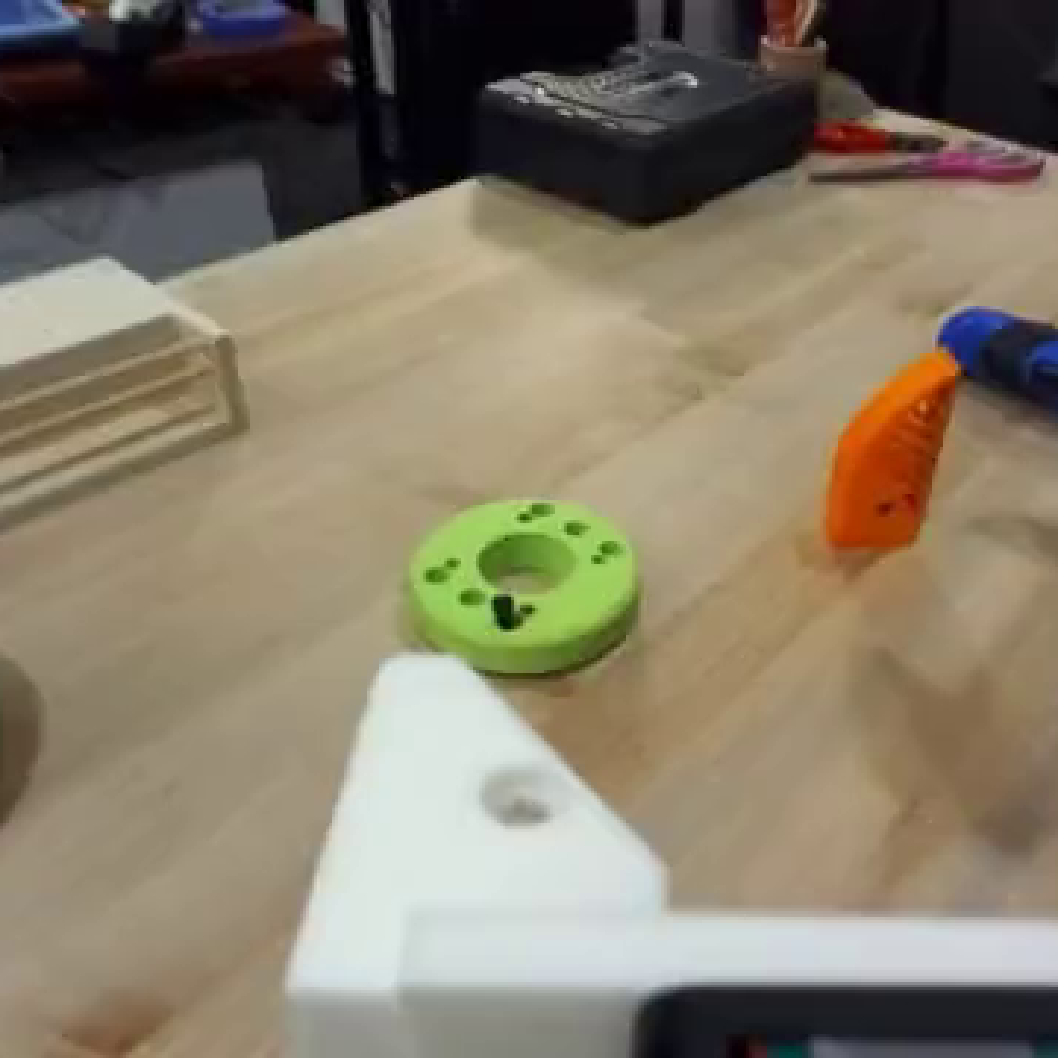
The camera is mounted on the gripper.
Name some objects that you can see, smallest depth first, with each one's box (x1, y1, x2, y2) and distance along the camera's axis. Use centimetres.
green plastic ring: [409, 500, 638, 676], 43.3 cm
black box: [476, 41, 817, 223], 71.9 cm
pink scissors: [808, 141, 1046, 185], 86.6 cm
red pliers: [814, 123, 946, 153], 89.5 cm
pen holder cup: [758, 38, 826, 82], 92.5 cm

